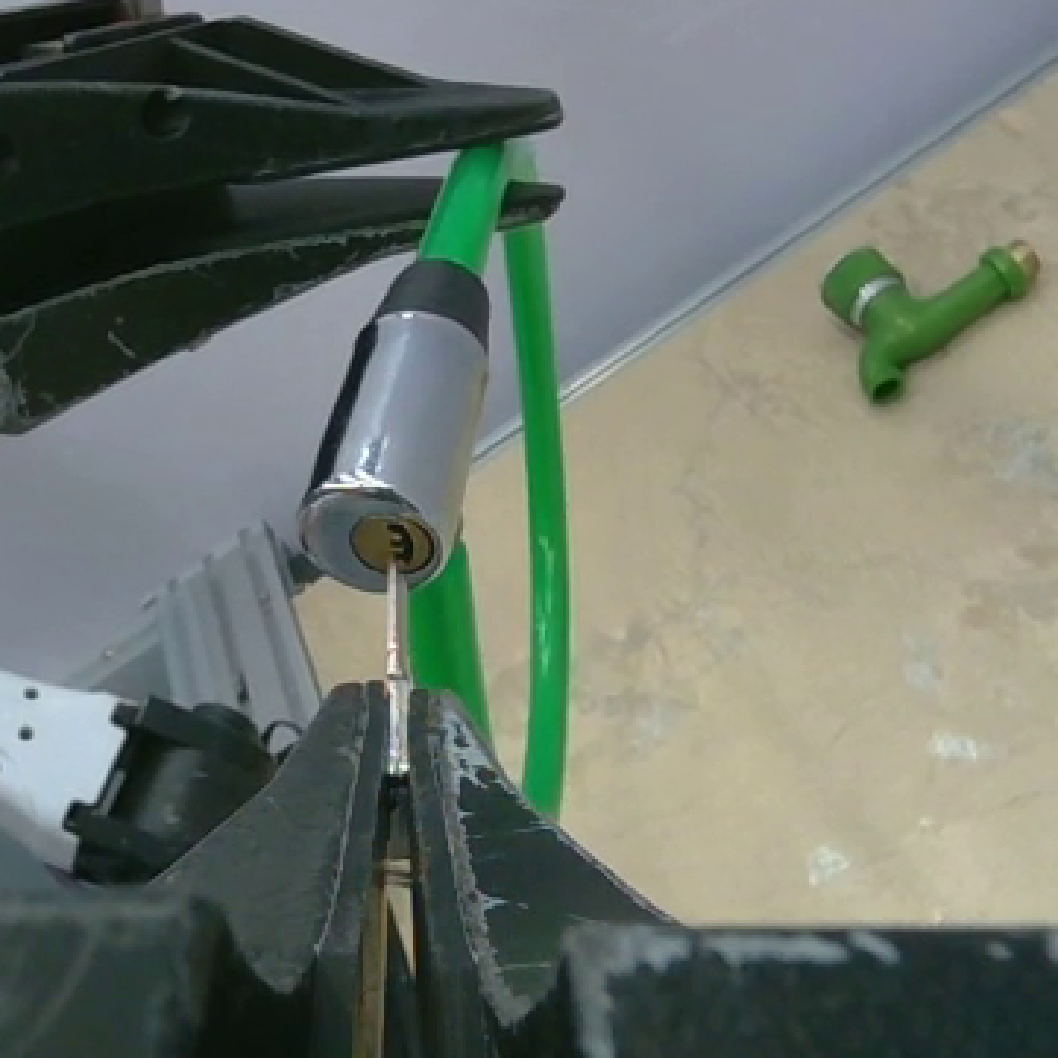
In the depth comparison of the cylinder at pixel 382,511 and the green pipe fitting, the closer one is the cylinder.
Going straight from the cylinder at pixel 382,511 to the green pipe fitting at pixel 909,323 covers 53 centimetres.
Side to side, the width of the cylinder at pixel 382,511 is about 2 centimetres.
